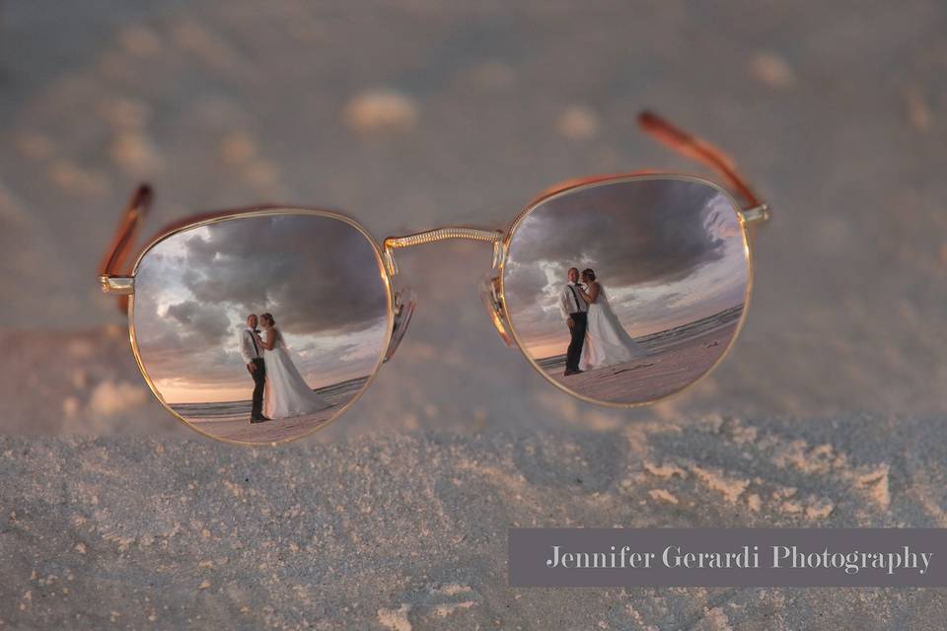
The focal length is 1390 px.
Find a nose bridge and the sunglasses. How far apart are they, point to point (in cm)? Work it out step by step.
Nose bridge: pixel (485, 286), depth ≈ 29.1 cm
Sunglasses: pixel (351, 309), depth ≈ 27.6 cm
Difference in the image plane ≈ 2.7 cm
Depth difference = 29.1 - 27.6 = 1.5 cm
Straight-line distance = √(difference in the image plane² + depth difference²) = √(2.7² + 1.5²) = 3.1 cm
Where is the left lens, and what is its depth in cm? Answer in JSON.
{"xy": [271, 299], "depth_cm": 27.1}
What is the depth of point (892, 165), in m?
0.33
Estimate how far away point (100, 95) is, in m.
0.33
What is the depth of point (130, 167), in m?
0.33
